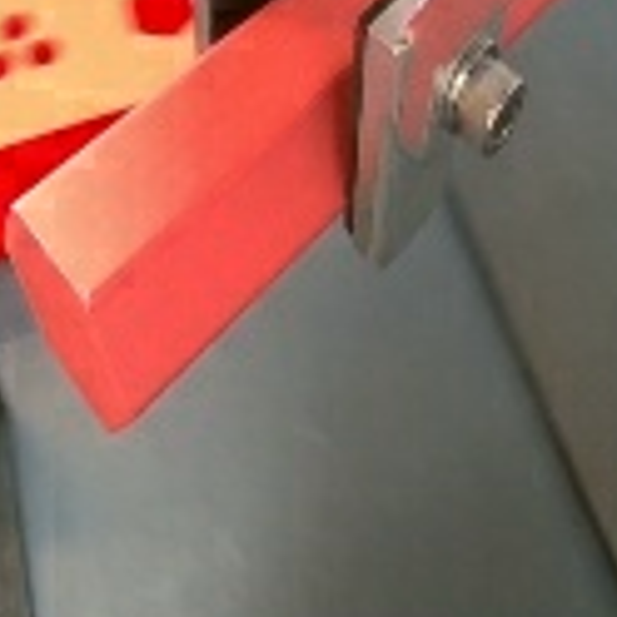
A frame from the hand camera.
In camera coordinates, the surface at 380,405 has a depth of 0.319 m.
In camera coordinates, the surface at 261,22 has a depth of 0.134 m.
In camera coordinates, the surface at 500,514 has a depth of 0.300 m.
In camera coordinates, the surface at 301,500 has a depth of 0.300 m.
In camera coordinates, the surface at 524,256 has a depth of 0.329 m.
In camera coordinates, the surface at 589,231 has a depth of 0.309 m.
The surface at 440,549 lies at roughly 0.293 m from the camera.
A string stretched from the surface at 500,514 to the surface at 589,231 would measure 0.091 m.
